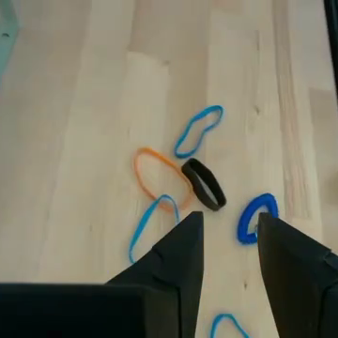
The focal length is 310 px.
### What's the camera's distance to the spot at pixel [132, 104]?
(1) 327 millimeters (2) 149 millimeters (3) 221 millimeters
(1)

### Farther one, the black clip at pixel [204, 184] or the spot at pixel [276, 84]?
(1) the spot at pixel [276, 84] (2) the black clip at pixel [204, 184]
(1)

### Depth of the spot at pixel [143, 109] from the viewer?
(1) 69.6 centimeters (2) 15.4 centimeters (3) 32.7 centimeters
(3)

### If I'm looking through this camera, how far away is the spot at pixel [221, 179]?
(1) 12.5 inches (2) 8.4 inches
(1)

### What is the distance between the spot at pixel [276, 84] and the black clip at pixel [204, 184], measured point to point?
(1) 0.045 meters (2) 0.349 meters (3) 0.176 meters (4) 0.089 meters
(3)

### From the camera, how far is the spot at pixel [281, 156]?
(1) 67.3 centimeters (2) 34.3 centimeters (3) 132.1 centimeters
(2)

